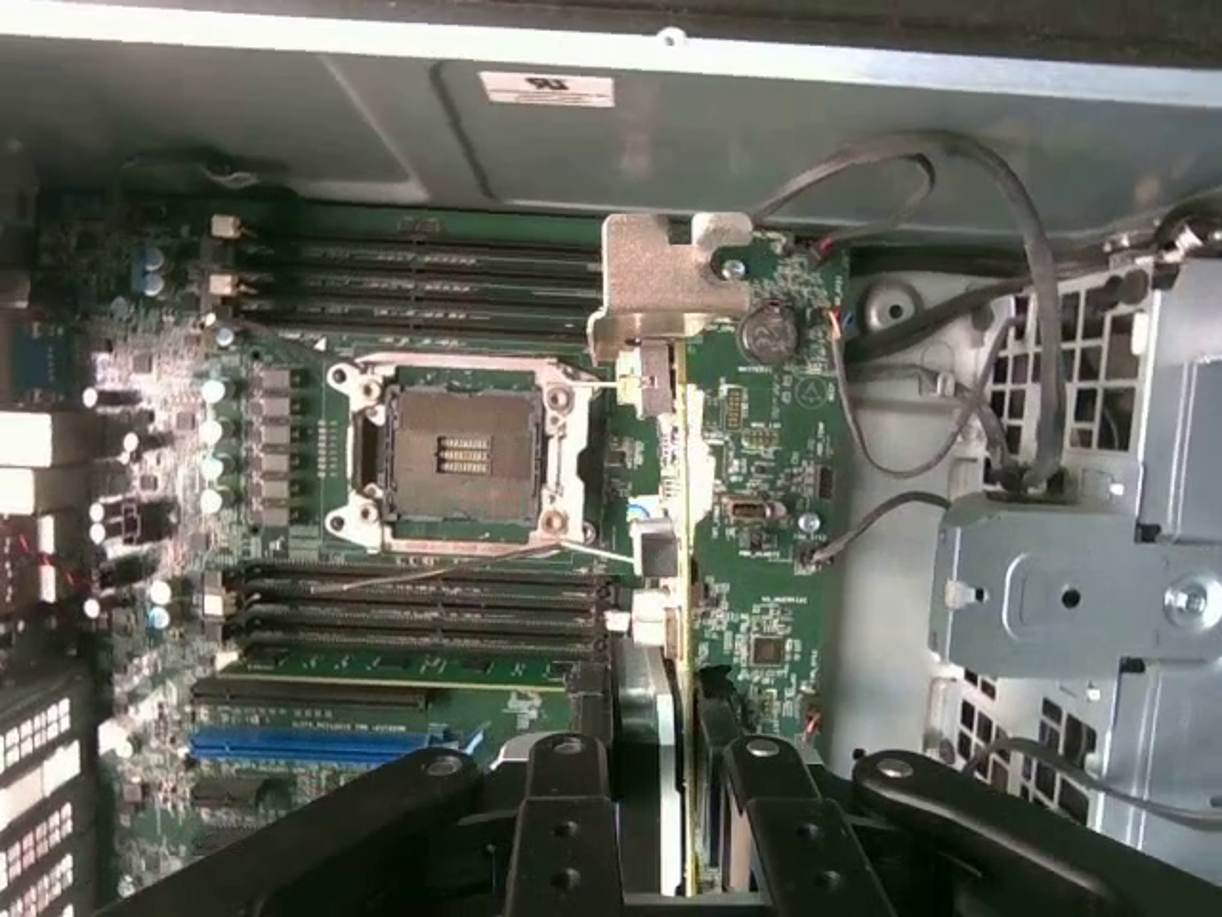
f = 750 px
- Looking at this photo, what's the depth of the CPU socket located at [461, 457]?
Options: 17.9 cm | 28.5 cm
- 28.5 cm
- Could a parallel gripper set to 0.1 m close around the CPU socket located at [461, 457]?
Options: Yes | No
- Yes
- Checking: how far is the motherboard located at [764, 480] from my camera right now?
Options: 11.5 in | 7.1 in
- 11.5 in
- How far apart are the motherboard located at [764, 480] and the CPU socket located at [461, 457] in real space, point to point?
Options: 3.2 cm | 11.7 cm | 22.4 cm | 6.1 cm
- 11.7 cm
